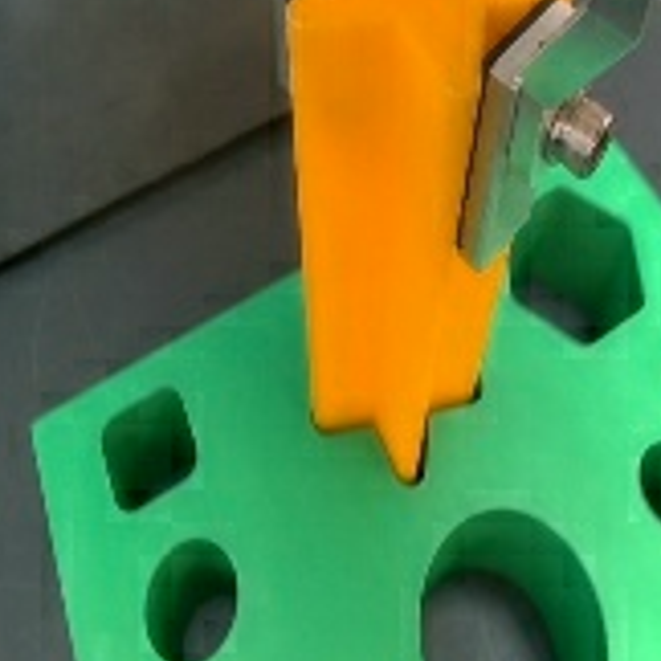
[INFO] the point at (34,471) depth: 25.9 centimeters.
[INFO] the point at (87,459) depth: 20.5 centimeters.
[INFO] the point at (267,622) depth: 18.5 centimeters.
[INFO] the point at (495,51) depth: 11.0 centimeters.
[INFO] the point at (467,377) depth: 18.6 centimeters.
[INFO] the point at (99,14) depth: 28.5 centimeters.
